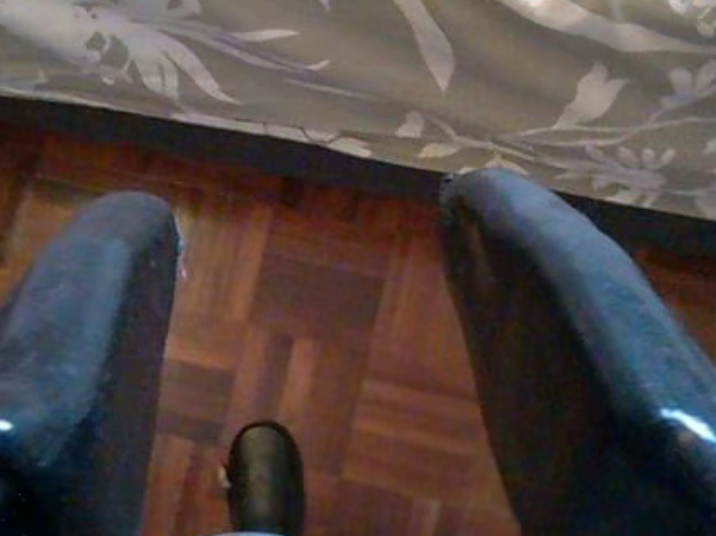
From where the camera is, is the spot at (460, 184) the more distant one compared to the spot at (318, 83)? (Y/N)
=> N
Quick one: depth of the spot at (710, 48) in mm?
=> 355 mm
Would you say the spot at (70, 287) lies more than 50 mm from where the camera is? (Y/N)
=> Y
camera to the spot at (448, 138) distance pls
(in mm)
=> 459 mm
